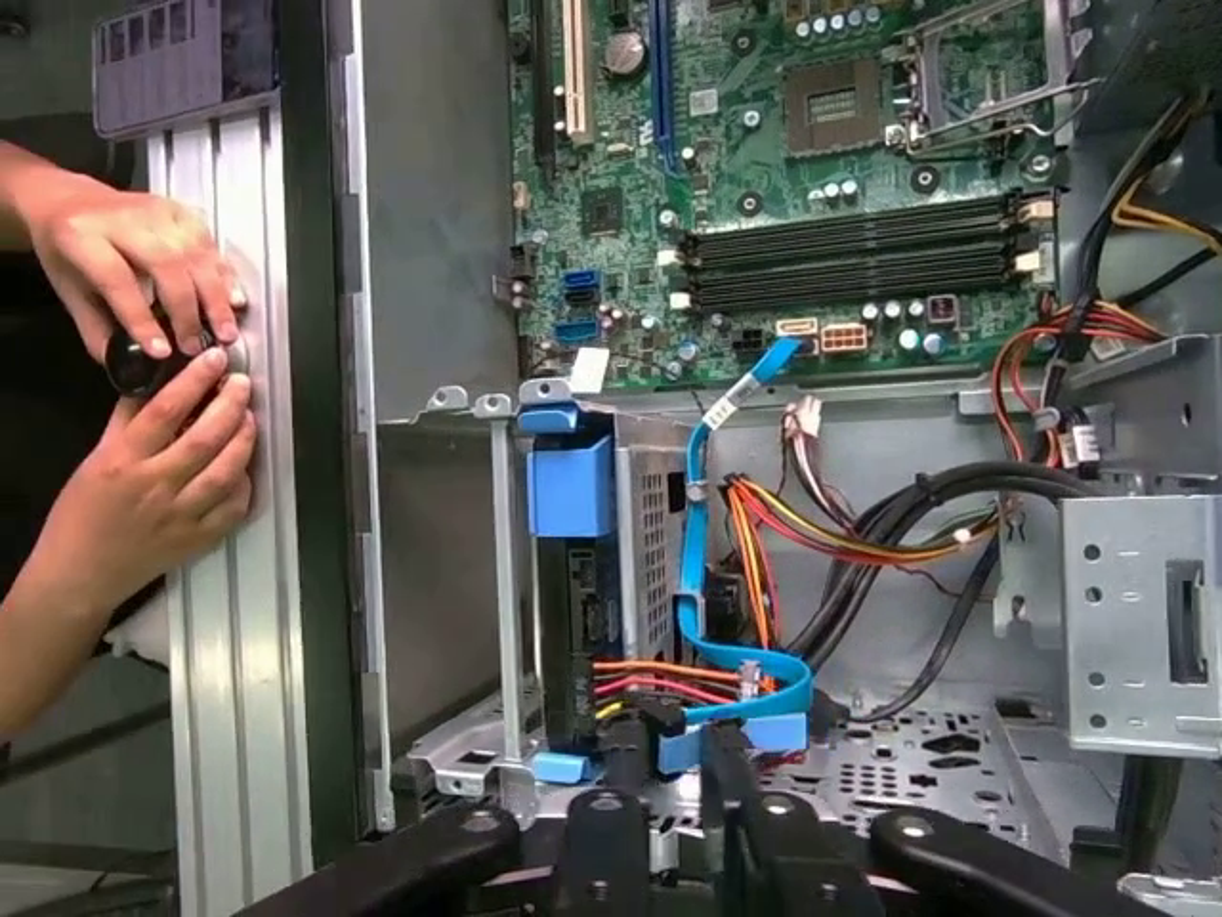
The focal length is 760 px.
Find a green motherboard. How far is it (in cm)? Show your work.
Pixel: (722, 186)
Endpoints: (514, 194), (1054, 194)
Size in pixels = 1054 − 514 = 540 px
Real size ≈ 24.0 cm
Depth = focal length × real size / size in pixels = 760 × 24.0 / 540 = 33.8 cm
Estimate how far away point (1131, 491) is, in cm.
23.0
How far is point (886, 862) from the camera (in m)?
0.10
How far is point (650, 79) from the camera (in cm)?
36.1
